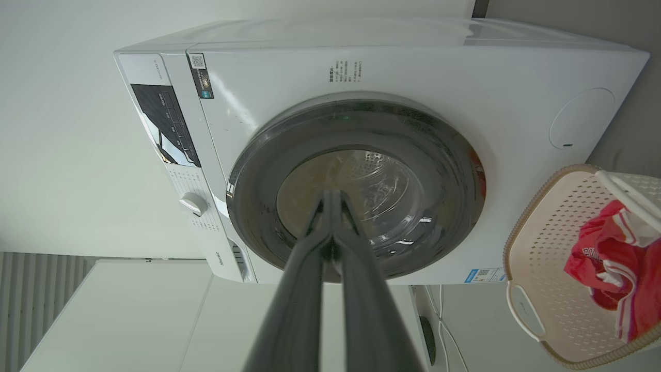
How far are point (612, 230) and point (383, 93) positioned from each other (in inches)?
15.57

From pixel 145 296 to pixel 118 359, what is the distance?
369 millimetres

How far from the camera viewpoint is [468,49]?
356mm

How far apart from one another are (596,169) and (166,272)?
2.112 metres

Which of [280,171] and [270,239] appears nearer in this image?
[280,171]

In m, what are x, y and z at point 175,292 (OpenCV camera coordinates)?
(-1.007, 0.719, 1.658)

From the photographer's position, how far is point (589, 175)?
389 mm

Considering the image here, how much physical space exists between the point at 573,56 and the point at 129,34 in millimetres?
1305

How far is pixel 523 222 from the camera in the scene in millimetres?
497

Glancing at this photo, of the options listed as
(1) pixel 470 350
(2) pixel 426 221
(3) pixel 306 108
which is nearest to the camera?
(3) pixel 306 108

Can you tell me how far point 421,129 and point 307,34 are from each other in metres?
0.243

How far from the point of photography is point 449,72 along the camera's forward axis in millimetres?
375

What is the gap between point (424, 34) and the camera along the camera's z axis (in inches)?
16.46

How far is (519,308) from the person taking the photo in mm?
483

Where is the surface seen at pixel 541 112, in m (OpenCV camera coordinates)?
(0.357, -0.118, 0.414)

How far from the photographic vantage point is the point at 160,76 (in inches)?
15.29

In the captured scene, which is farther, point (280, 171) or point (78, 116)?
point (78, 116)

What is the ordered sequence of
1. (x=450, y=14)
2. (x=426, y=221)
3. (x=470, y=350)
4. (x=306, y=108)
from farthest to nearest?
(x=470, y=350) > (x=450, y=14) > (x=426, y=221) > (x=306, y=108)

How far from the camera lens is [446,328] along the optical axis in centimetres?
116.1

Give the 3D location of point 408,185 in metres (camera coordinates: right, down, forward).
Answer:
(0.170, 0.004, 0.538)

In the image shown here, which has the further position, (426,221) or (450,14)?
(450,14)

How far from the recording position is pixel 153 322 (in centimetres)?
154.9

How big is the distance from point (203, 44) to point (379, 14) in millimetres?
665
